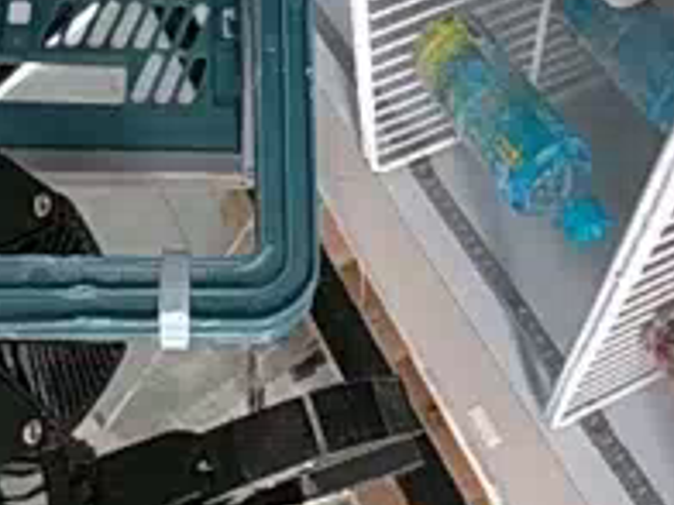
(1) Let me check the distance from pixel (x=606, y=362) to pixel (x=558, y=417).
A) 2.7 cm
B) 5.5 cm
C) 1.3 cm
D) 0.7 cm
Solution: B)
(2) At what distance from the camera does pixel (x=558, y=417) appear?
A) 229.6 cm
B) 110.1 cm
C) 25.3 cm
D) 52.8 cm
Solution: D)
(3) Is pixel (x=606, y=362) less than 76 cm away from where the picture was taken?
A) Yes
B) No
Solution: A)
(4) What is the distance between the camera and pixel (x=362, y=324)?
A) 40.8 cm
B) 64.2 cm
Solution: B)
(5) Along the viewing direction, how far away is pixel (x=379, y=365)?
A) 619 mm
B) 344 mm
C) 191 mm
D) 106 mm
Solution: A)
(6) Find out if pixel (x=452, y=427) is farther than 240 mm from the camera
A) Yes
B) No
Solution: A)
